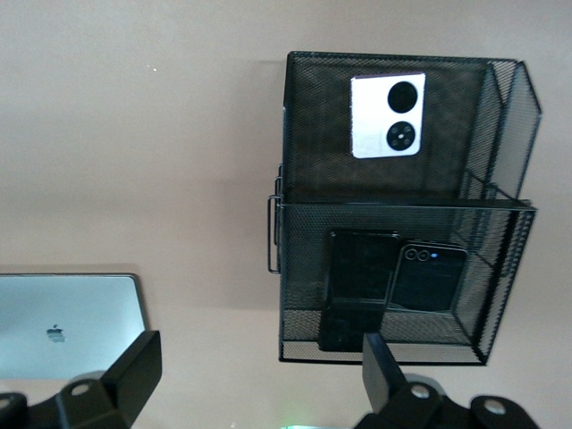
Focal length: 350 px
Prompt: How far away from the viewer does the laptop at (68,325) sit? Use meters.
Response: About 0.571 meters.

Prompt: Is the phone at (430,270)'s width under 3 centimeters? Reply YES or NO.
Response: NO

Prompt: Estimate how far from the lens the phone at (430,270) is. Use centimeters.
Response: About 36.8 centimeters from the camera.

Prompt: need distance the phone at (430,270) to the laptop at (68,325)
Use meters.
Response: Close to 0.570 meters.

